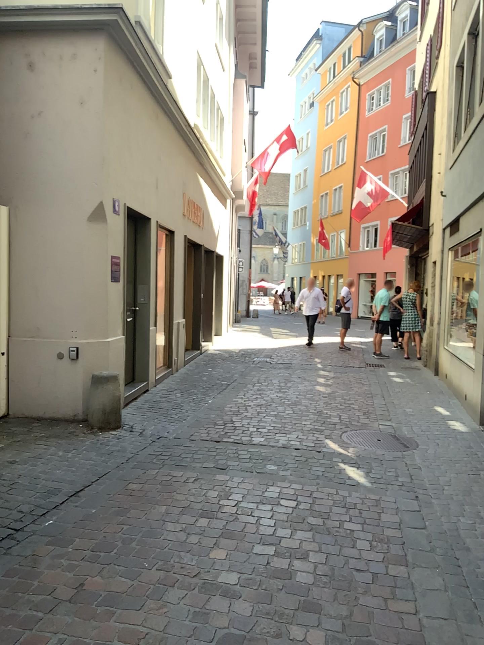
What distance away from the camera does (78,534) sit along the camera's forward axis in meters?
3.04

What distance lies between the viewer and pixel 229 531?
3.13 meters

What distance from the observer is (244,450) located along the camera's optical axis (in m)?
4.72

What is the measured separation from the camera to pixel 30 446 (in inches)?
183

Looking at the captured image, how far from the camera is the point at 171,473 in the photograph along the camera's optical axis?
407 centimetres

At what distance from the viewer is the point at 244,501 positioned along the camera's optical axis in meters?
3.59

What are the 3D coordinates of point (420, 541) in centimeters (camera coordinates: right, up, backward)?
(103, -128, -313)

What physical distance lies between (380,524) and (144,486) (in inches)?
63.5

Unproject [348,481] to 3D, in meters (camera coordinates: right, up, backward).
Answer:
(0.79, -1.21, -4.07)

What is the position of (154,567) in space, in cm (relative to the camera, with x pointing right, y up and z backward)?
(-45, -123, -269)

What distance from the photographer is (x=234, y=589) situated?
2527mm

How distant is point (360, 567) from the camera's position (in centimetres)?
281

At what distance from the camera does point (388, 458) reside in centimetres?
465

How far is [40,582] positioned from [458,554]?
2.20 m
